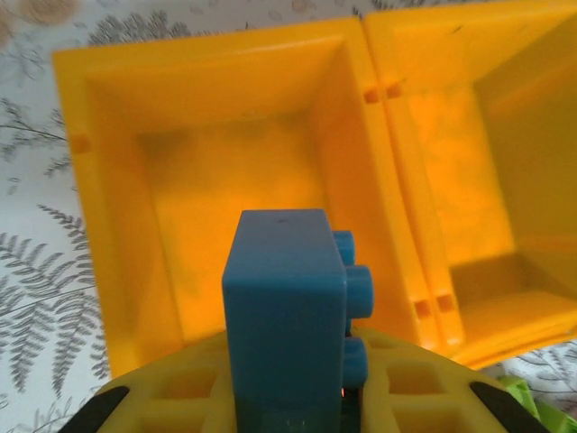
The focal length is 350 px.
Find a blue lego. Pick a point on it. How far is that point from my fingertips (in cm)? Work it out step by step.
Where the fingertips would meet: at (298, 345), depth ≈ 9.4 cm
Blue lego: at (295, 289), depth ≈ 5.6 cm
Forward = object depth − fingertip depth = 5.6 − 9.4 = -3.8 cm
Right of the fingertips ≈ -0.1 cm
Down from the fingertips ≈ -2.3 cm
Total distance = √(forward² + right² + down²) = √((-3.8)² + (-0.1)² + (-2.3)²) = 4.4 cm
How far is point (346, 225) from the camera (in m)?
0.193
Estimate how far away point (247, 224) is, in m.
0.077
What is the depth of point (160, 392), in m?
0.062
